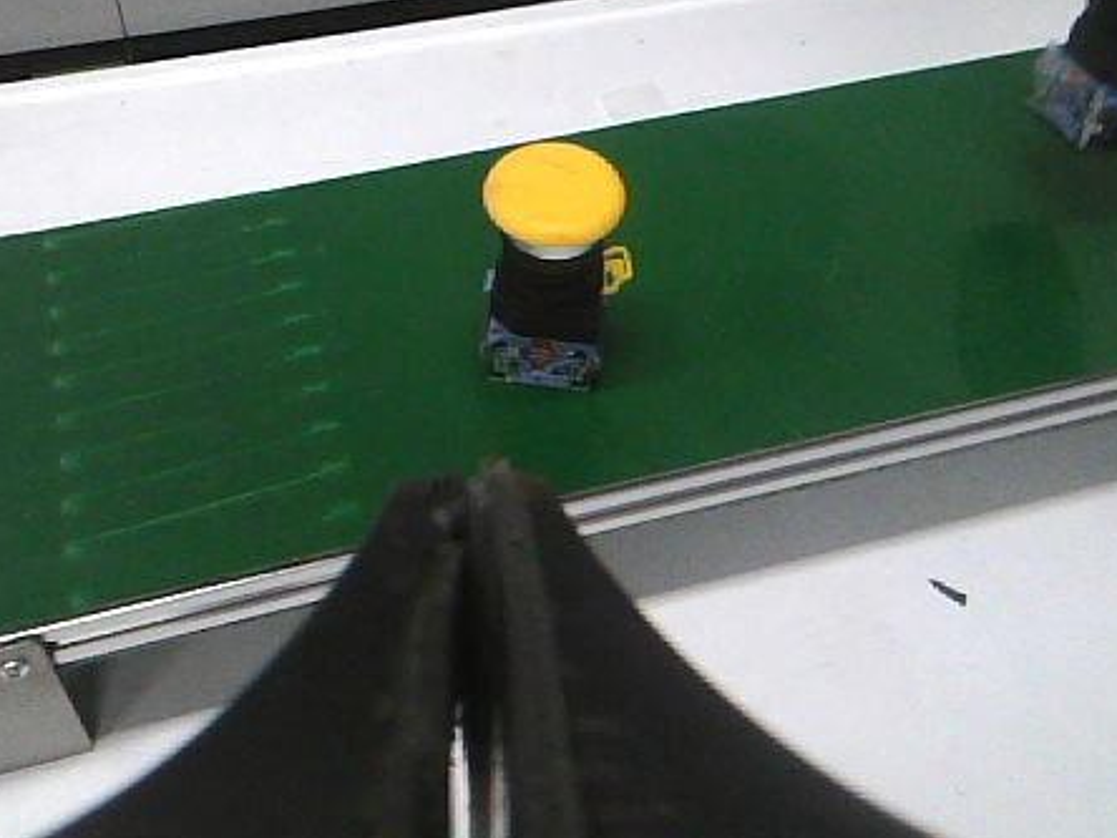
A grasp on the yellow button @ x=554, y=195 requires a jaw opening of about 37 mm.
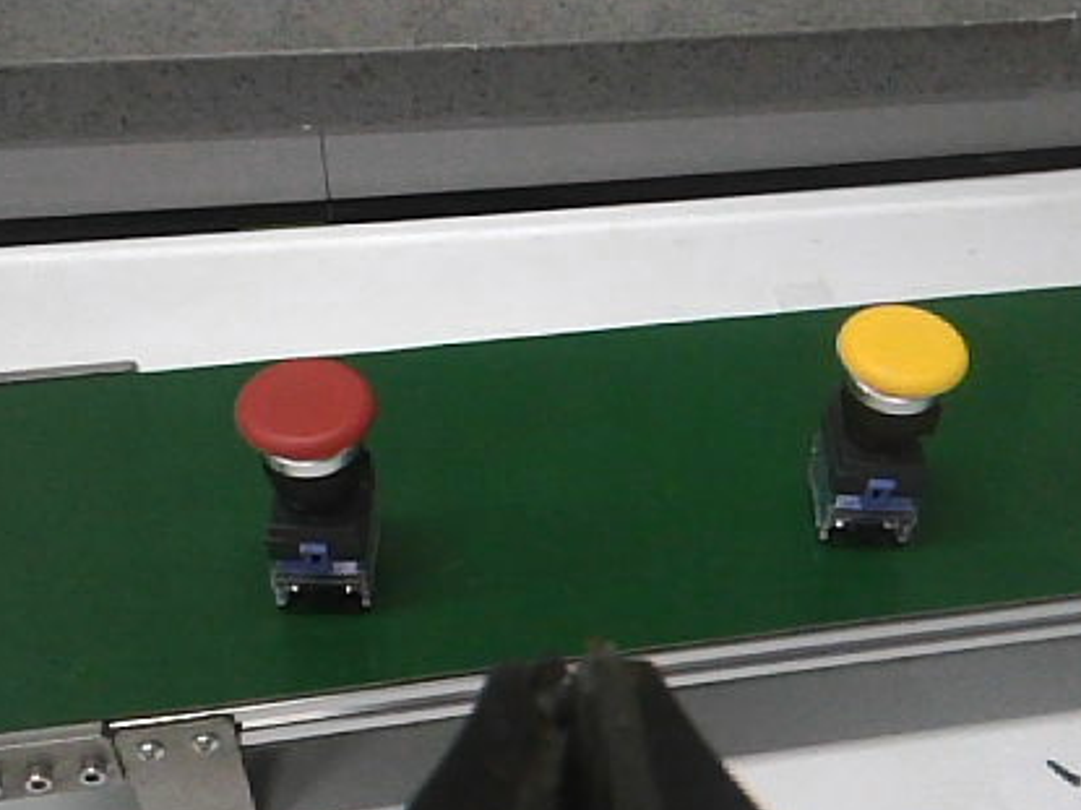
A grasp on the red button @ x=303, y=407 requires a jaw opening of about 38 mm.
